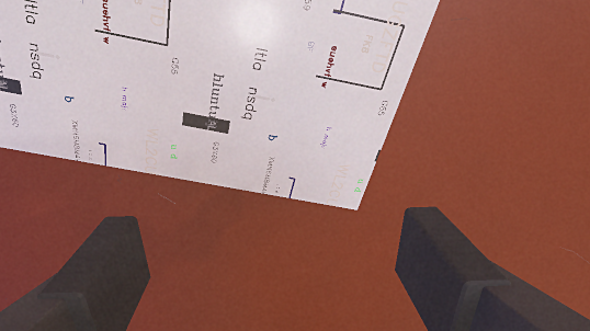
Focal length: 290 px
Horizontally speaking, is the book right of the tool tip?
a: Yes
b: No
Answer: b
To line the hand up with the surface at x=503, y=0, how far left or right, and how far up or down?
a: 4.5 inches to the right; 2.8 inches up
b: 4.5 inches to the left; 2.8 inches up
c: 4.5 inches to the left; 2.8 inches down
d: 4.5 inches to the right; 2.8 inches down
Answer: a
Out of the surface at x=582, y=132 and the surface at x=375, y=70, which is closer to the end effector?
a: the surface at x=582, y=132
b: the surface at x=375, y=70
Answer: b
